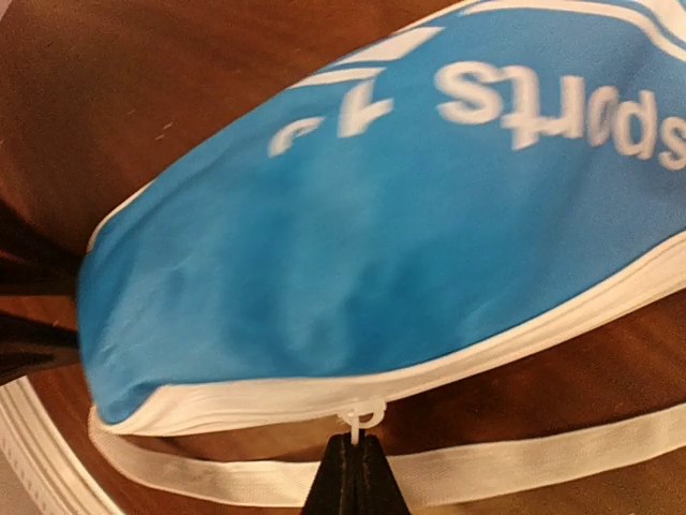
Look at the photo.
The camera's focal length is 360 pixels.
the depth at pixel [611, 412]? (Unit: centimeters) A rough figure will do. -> approx. 9 cm
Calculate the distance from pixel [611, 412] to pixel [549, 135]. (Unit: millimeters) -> approx. 90 mm
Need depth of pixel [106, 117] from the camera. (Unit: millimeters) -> approx. 143 mm
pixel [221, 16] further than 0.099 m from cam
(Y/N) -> Y
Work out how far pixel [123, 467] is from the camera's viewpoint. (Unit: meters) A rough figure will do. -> approx. 0.13 m
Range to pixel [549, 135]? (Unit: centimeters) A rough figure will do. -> approx. 7 cm
